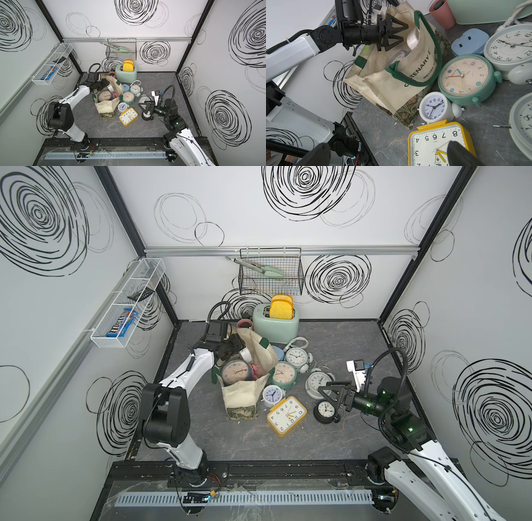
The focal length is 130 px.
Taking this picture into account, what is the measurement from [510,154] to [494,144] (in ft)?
0.08

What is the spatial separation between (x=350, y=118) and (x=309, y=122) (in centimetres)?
35.4

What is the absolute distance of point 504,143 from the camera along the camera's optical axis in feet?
0.88

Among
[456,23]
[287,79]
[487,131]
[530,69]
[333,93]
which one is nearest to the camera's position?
[530,69]

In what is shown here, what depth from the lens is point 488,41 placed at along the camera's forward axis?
0.33 meters

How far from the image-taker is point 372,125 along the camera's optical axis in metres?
0.57

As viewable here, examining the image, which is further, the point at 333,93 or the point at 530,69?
the point at 333,93

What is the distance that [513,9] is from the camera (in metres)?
0.32

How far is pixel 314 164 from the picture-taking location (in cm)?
7.5

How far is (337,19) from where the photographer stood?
0.33 metres

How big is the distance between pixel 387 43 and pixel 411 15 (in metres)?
0.11

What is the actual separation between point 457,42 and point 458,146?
1.299 ft

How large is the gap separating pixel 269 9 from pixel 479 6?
843 millimetres

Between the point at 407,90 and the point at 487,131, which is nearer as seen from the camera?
the point at 487,131

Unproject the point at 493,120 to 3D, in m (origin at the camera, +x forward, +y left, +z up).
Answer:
(0.294, -0.202, -0.075)

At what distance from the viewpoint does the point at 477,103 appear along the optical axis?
11.39 inches

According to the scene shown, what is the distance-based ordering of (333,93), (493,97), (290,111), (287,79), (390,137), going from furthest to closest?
(333,93) > (287,79) > (390,137) > (290,111) > (493,97)

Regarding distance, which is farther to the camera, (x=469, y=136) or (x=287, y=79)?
(x=287, y=79)

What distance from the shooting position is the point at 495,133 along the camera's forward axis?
0.28 metres

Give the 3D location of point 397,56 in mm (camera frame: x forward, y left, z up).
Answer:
(472, 9, 94)

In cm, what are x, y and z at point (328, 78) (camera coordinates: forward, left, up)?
(70.7, 41.5, 2.8)

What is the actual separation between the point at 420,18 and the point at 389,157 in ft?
1.31

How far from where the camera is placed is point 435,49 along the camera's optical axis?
35.6cm
